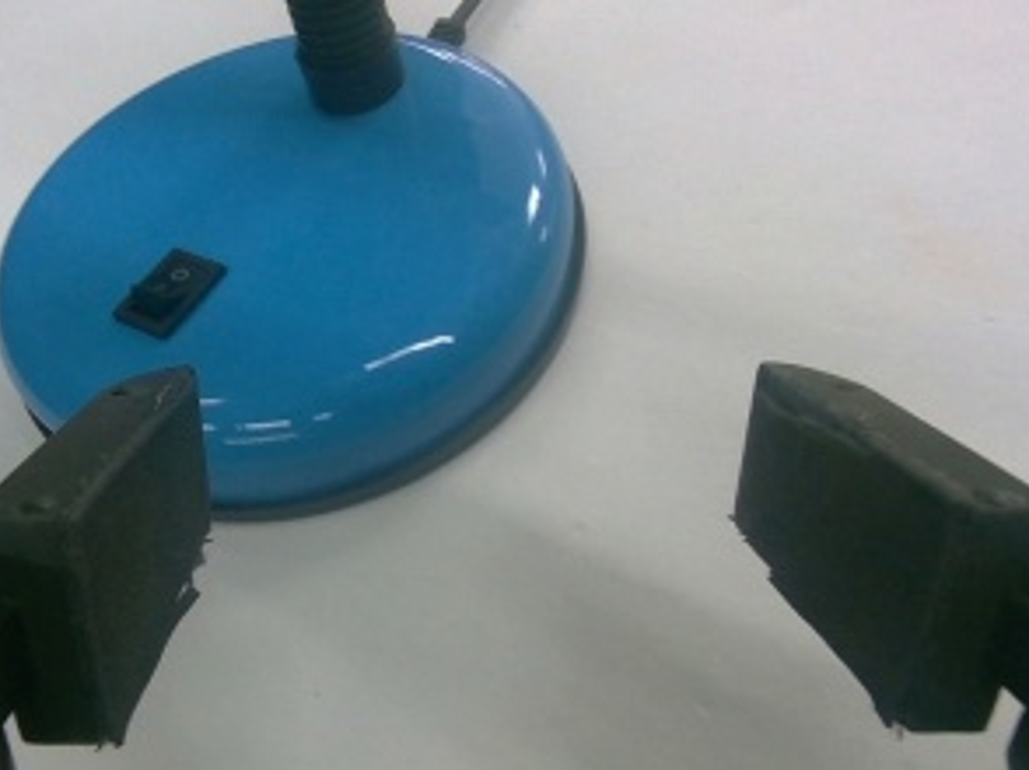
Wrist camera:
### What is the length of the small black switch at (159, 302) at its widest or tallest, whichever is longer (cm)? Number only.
2.2

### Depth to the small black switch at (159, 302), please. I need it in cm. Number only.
16.0

